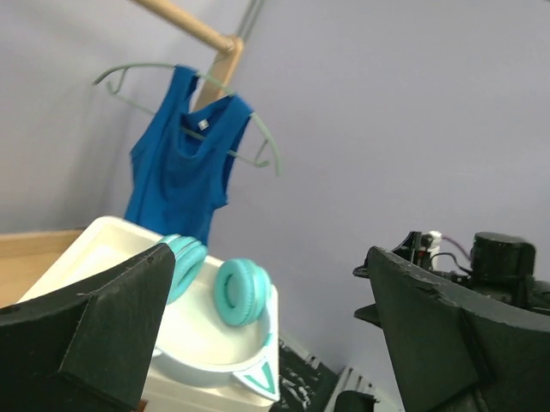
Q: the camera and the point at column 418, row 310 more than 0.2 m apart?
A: nope
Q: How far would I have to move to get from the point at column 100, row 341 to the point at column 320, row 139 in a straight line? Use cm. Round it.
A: Roughly 85 cm.
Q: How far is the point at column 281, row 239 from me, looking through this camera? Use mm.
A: I'd estimate 953 mm.
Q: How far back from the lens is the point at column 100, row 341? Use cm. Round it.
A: I'd estimate 9 cm.
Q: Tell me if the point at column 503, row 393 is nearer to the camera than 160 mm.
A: yep
